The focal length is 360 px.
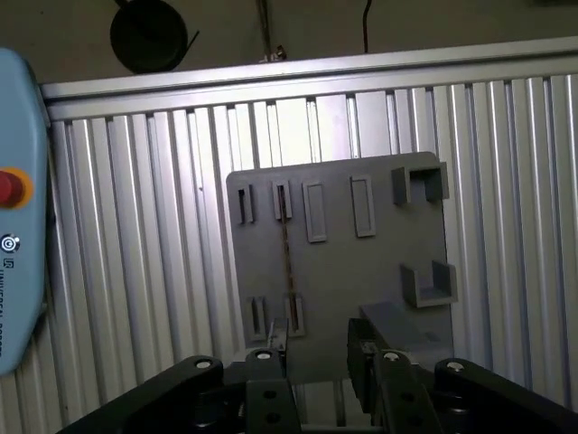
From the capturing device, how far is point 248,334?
1.146 feet

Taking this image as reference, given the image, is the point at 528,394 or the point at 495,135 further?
the point at 495,135

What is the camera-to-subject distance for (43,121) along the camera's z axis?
320 millimetres

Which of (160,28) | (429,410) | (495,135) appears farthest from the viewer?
(160,28)

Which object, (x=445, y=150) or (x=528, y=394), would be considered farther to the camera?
(x=445, y=150)

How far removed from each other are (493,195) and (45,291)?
18.08 inches

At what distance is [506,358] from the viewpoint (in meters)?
0.364

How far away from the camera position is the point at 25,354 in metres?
0.353

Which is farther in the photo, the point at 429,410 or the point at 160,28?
the point at 160,28

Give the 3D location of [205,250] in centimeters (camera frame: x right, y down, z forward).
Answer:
(-8.4, 3.0, 35.5)

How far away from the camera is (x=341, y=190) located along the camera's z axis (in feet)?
1.130

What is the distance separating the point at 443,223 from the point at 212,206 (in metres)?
0.230

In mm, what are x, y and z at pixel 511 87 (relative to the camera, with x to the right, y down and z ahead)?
(222, -133, 353)

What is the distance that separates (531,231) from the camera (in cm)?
35.9

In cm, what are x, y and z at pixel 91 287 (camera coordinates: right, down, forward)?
(-19.8, 6.6, 35.4)

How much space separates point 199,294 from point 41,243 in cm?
15.0

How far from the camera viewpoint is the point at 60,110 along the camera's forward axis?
0.343m

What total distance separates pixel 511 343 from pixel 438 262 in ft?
0.408

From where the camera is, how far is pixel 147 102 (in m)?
0.345

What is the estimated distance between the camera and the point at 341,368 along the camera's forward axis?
35.7 centimetres

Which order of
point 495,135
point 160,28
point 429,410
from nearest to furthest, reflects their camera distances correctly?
point 429,410 < point 495,135 < point 160,28

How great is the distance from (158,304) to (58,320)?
3.99 inches

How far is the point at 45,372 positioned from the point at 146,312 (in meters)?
0.119
